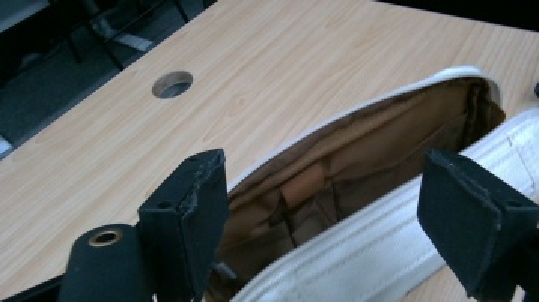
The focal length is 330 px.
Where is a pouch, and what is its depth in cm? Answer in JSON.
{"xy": [327, 251], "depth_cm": 12.6}
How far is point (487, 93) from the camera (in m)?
0.206
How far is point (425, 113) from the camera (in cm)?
19.3
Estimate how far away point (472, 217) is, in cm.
7.9
